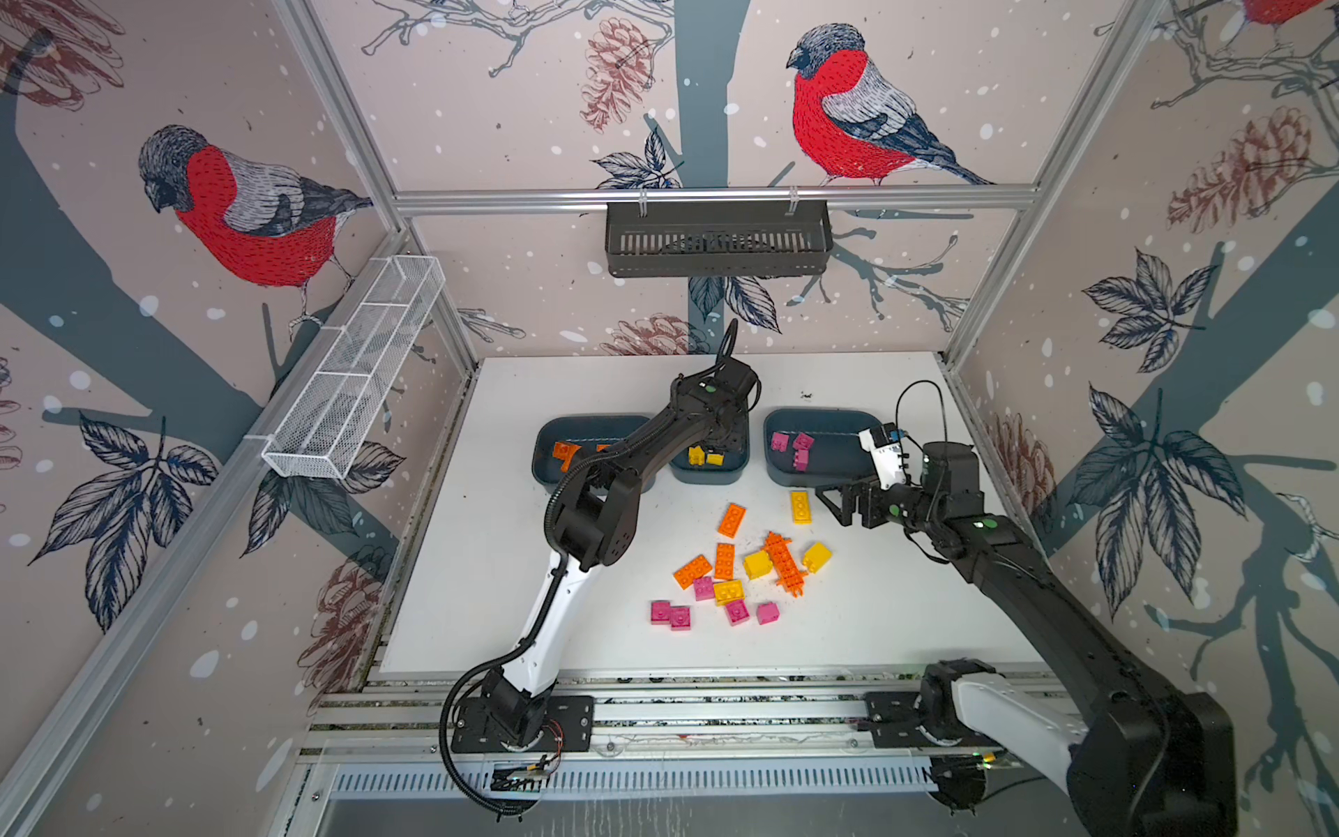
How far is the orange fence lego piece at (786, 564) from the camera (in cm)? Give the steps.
Actual size: about 11.7 cm
Endpoints: (771, 532), (801, 595)
Size in pixels = sqrt((801 - 771)^2 + (595 - 532)^2) = 70 px
Focal length: about 510 px
Depth = focal length * actual size / size in pixels = 510 * 11.7 / 70 = 85.2 cm
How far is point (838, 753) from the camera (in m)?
0.72
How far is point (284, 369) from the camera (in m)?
0.73
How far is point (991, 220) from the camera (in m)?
1.02
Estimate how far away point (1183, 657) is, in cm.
68.8
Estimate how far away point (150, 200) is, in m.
0.56
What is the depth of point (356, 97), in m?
0.84
